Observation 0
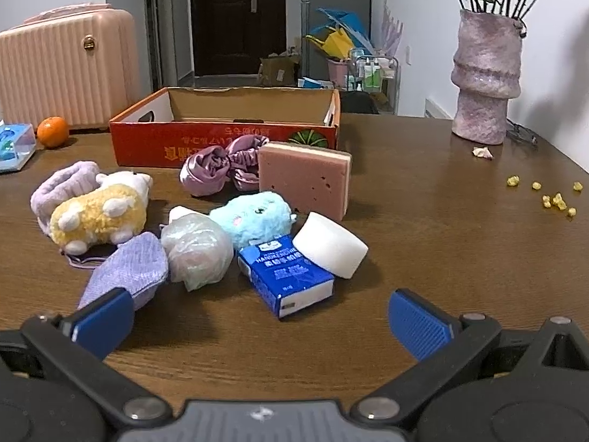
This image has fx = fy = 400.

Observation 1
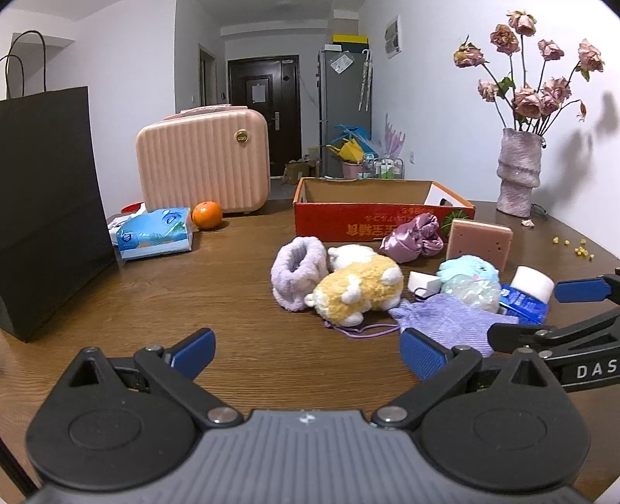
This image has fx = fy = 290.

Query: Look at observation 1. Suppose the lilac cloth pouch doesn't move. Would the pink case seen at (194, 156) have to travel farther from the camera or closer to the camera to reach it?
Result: Closer
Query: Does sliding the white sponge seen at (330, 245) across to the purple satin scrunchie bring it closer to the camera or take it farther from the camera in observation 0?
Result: Farther
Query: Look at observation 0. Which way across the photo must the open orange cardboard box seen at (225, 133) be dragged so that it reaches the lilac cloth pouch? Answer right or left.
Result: Left
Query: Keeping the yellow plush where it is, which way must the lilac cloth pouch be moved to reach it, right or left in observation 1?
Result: Left
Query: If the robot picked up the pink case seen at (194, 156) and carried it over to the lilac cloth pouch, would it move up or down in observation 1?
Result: Down
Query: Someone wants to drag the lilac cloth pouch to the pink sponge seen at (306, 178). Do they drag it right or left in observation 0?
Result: Right
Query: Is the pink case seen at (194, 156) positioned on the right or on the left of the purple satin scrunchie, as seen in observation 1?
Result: Left
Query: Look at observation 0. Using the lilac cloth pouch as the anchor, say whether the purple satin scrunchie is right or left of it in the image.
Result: Right
